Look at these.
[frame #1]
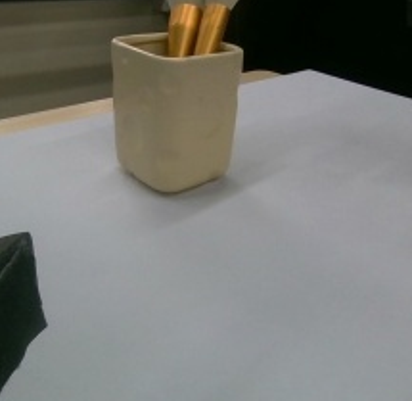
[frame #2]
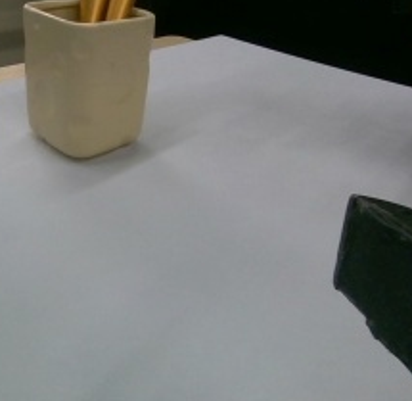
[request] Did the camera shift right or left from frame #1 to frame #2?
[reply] right
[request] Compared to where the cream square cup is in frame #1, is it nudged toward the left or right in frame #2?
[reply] left
